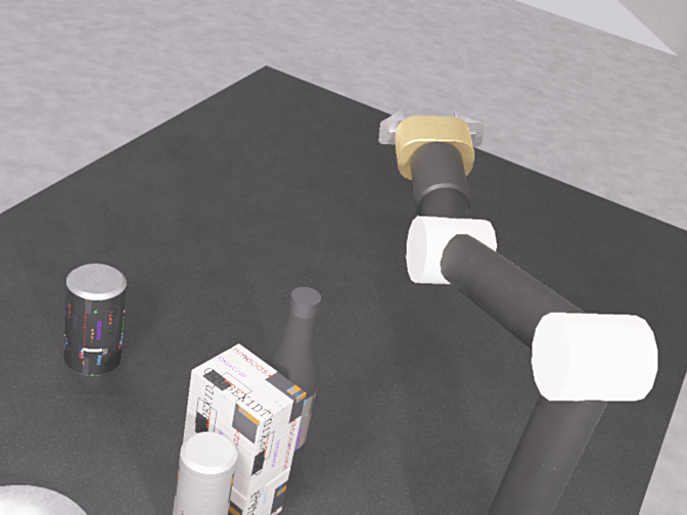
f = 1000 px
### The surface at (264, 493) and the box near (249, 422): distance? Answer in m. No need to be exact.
0.11 m

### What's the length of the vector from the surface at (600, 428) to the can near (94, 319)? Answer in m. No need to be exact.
0.64 m

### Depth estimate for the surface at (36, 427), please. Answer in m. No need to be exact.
1.10 m

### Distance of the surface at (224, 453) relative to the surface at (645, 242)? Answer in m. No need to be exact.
0.99 m

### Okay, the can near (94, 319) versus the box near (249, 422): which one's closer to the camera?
the box

